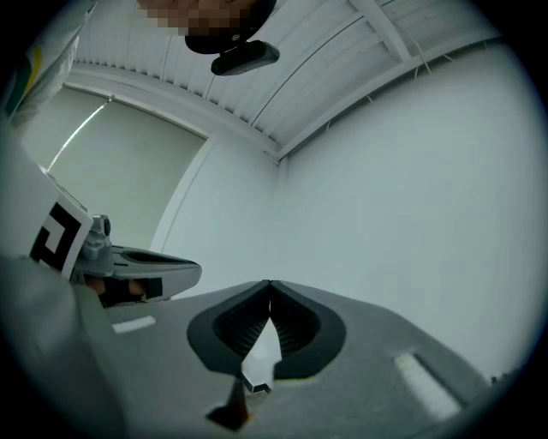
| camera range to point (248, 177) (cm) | 136.6 |
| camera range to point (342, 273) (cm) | 61.9 |
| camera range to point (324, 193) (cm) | 94.3 |
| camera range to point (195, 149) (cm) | 123.3 |
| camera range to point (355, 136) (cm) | 85.5 |
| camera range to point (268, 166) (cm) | 155.9 |
